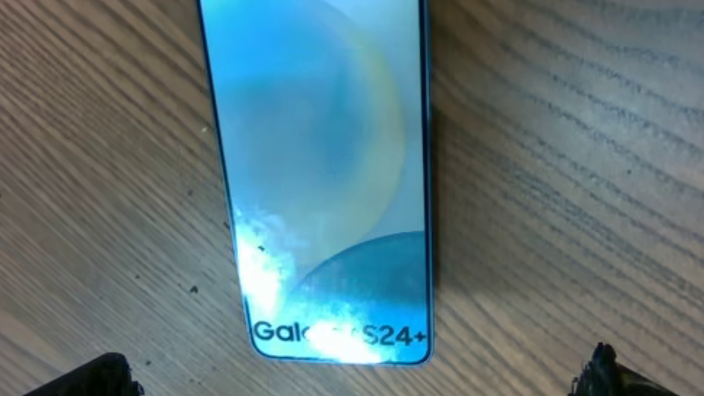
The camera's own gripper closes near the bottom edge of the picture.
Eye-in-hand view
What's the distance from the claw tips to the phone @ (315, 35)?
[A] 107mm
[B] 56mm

A

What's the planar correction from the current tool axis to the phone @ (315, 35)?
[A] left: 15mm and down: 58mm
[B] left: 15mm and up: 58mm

B

